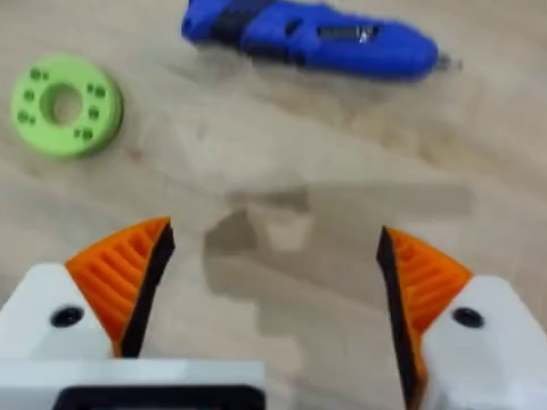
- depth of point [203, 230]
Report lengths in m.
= 0.363
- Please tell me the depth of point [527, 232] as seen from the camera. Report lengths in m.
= 0.362
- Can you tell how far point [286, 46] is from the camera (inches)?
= 12.9
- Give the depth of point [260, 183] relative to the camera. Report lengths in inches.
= 14.3
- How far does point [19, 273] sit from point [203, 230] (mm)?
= 169
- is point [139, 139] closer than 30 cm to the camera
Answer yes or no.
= No
